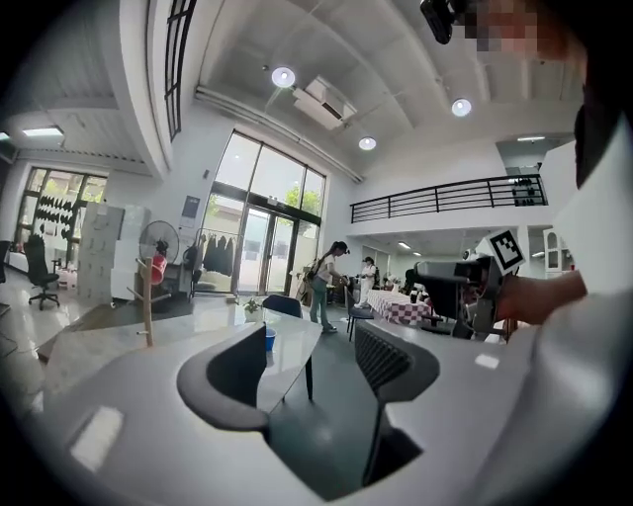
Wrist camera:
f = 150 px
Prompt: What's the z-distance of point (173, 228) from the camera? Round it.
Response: 8 feet, roughly.

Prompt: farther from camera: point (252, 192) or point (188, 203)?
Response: Point (252, 192), it's more distant.

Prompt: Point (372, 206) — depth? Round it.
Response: Depth: 17 feet.

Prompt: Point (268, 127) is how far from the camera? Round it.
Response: Roughly 11 feet from the viewpoint.

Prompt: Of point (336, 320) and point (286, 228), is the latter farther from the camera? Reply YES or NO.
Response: YES

